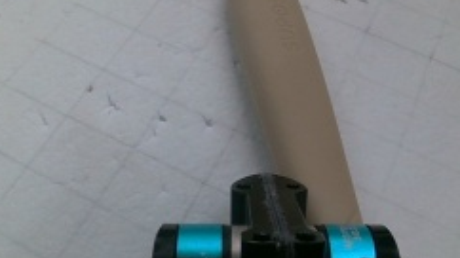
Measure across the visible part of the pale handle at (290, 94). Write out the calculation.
True size ≈ 1.8 cm
Edge pixels: (257, 105), (324, 84)
Size in pixels = sqrt((324 - 257)^2 + (105 - 84)^2) = 70 px
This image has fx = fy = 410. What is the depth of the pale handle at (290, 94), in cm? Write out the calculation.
Depth = focal length * true size / size in pixels = 410 * 1.8 / 70 = 10.5 cm
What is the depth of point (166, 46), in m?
0.14
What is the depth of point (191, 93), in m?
0.13
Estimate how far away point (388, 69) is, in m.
0.14
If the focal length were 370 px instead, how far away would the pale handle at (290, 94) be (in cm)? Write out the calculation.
Depth = focal length * true size / size in pixels = 370 * 1.8 / 70 = 9.5 cm
